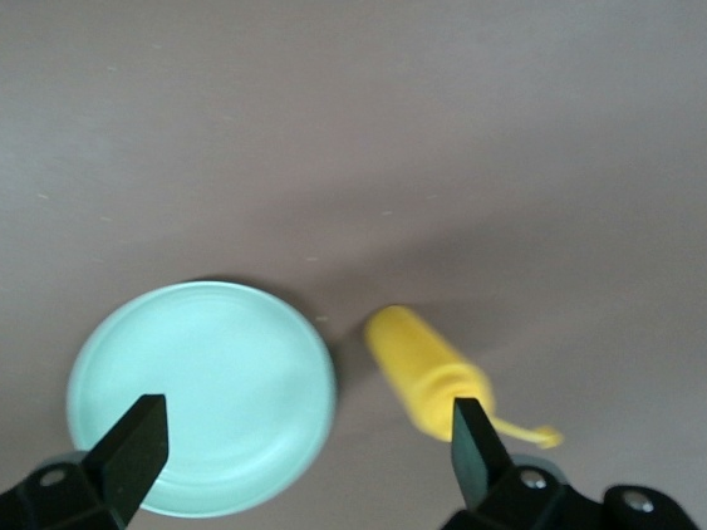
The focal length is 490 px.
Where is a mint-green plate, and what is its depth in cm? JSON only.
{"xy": [239, 366], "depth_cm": 40.6}
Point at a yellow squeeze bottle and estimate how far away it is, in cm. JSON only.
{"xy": [426, 372], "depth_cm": 29.9}
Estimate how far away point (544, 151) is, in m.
0.44
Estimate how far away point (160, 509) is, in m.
0.39
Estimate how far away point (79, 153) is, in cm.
36.5
